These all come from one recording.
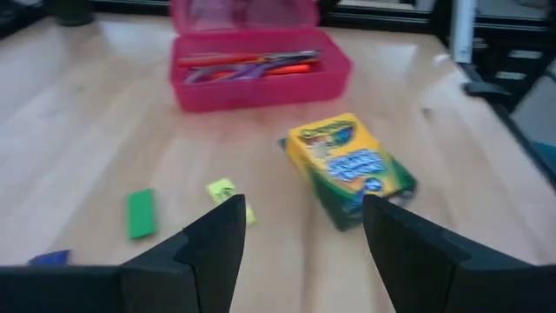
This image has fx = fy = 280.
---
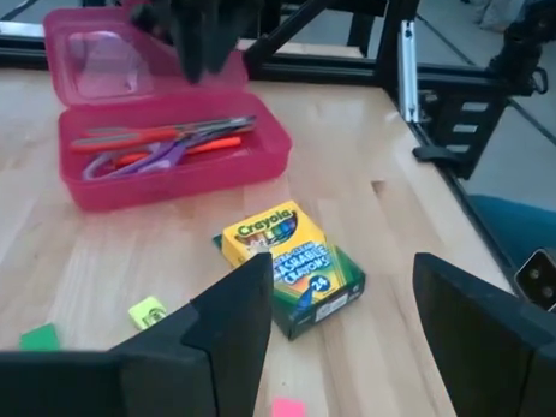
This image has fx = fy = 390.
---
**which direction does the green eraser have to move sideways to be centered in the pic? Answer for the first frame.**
right

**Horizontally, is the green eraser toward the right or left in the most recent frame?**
left

